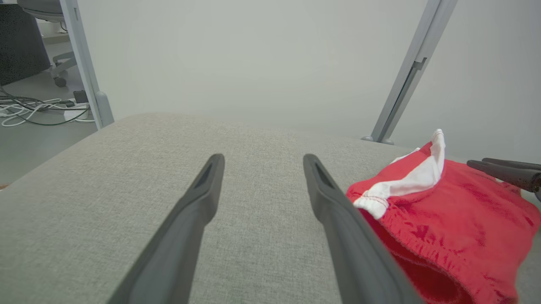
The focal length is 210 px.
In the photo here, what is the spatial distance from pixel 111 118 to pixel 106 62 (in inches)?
9.21

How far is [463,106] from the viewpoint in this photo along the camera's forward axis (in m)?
0.604

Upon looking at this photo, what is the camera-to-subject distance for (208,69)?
0.662 m

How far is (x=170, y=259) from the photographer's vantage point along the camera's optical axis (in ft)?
0.189

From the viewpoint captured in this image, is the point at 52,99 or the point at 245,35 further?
the point at 52,99

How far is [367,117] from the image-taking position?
66.7cm

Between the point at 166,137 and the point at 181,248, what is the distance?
30.5cm

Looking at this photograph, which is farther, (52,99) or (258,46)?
(52,99)

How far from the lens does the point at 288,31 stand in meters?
0.571

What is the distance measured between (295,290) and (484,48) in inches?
29.75

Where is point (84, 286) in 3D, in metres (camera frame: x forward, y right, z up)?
(0.145, -0.136, -0.105)

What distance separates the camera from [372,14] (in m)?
0.520

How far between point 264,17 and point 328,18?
17.0 cm

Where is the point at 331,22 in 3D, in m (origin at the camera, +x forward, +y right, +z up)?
(0.544, 0.166, 0.328)

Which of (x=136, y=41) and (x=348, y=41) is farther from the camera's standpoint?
(x=136, y=41)

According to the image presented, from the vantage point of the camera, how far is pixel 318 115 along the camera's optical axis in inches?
27.05

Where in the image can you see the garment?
(443, 203)

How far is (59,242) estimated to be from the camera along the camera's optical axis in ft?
0.560
